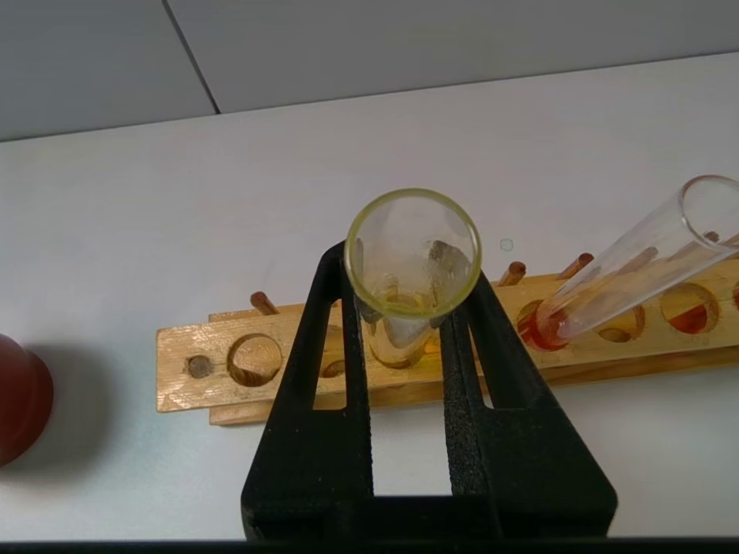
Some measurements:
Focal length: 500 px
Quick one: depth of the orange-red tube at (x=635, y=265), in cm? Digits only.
14.1
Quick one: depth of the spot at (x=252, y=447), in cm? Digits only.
27.7
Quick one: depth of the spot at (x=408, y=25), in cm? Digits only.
30.3
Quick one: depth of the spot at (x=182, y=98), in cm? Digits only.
34.3
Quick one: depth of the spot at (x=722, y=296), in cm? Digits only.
21.0
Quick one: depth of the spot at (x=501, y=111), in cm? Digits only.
35.1
